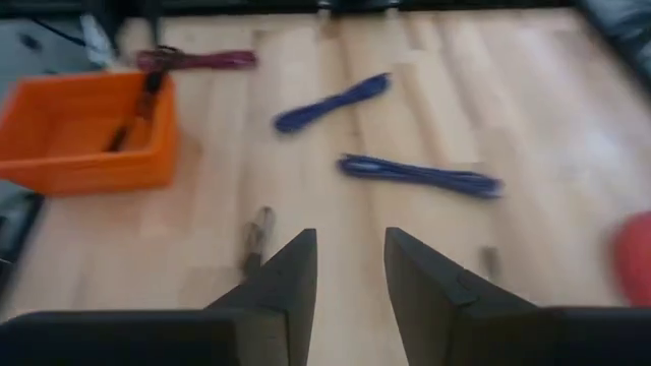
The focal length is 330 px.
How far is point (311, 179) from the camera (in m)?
0.356
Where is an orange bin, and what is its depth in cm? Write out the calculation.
Pixel: (66, 112)
Endpoints: (87, 74), (87, 192)
Size in the image = 192 - 74 = 118 px
Actual size ~ 12.2 cm
Distance from the camera = focal length * actual size / size in the image = 330 * 12.2 / 118 = 34.1 cm
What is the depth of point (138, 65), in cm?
44.6
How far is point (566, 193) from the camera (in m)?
0.351
